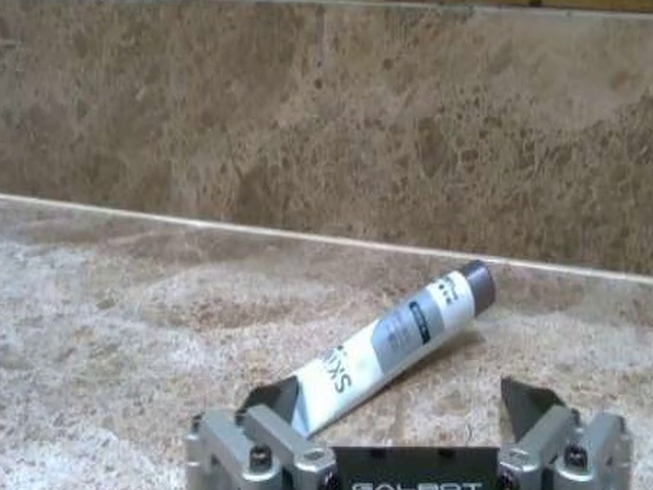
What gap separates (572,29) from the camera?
26.0 centimetres

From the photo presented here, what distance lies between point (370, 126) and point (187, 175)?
144 mm

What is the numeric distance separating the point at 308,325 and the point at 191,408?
2.82 inches

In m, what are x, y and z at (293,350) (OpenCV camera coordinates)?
(-0.017, 0.042, 0.253)

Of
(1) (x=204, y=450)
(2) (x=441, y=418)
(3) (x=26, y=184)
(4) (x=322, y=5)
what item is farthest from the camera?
(3) (x=26, y=184)

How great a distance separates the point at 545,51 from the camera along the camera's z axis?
267 millimetres

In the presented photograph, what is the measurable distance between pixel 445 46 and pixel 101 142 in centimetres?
26.3

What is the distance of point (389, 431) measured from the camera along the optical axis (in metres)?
0.208

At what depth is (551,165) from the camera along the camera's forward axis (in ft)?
0.932

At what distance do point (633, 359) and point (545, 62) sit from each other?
5.37 inches

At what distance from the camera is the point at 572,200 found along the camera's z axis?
0.937 feet

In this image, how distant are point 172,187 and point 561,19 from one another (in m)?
0.283

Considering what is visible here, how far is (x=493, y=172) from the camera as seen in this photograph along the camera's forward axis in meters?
0.296

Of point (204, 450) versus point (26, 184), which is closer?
point (204, 450)

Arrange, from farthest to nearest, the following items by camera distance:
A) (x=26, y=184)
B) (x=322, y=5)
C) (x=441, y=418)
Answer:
1. (x=26, y=184)
2. (x=322, y=5)
3. (x=441, y=418)

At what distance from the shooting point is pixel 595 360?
232mm

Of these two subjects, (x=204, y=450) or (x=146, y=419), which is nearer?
(x=204, y=450)

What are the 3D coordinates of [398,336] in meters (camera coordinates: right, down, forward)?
(0.034, 0.033, 0.223)

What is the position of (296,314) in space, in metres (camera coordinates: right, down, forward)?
(-0.017, 0.030, 0.277)

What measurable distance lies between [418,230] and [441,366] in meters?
0.101

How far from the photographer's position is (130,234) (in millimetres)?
361

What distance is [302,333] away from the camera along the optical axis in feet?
0.865
